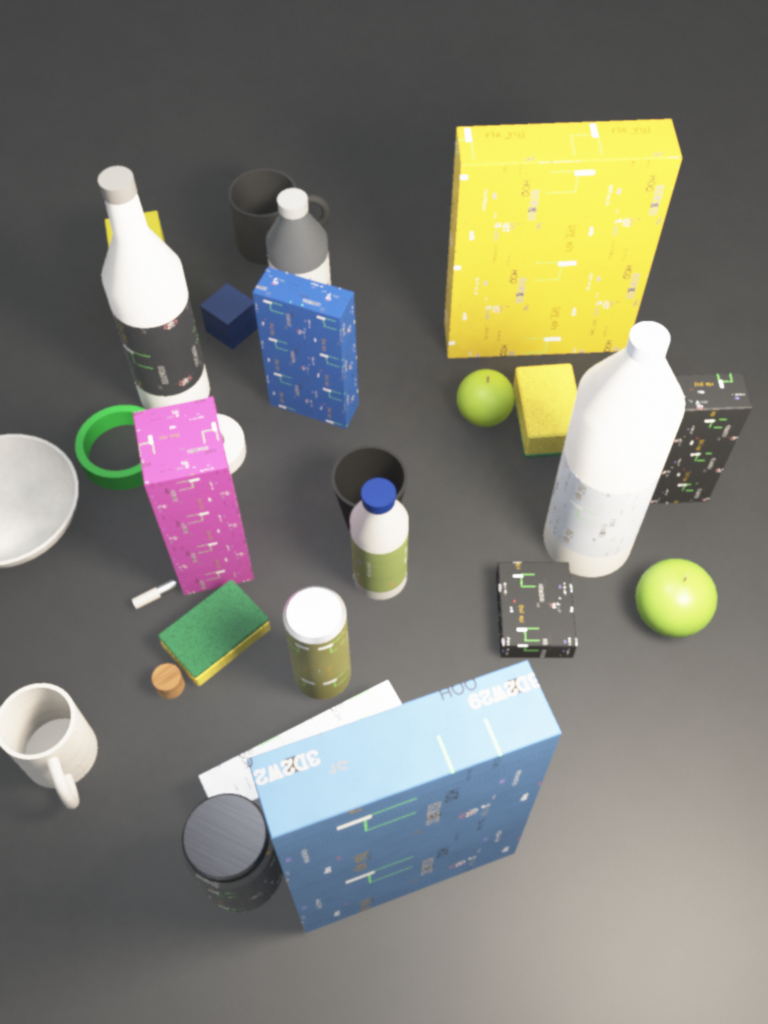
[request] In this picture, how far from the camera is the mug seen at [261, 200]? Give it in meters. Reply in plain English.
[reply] Its depth is about 1.31 metres.
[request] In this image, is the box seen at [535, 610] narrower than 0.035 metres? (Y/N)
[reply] N
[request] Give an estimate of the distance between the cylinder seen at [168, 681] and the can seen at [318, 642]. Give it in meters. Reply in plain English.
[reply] Approximately 0.18 metres.
